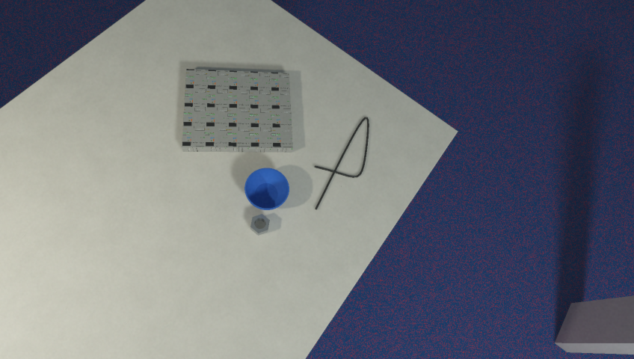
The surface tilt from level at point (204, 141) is 0°.
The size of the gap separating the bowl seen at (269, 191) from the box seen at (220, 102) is 5.8 centimeters.
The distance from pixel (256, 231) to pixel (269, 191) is 10.2 centimeters.
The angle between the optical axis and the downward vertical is 23°.
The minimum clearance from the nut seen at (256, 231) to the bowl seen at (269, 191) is 0.9 centimeters.
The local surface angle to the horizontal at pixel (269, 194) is 0°.
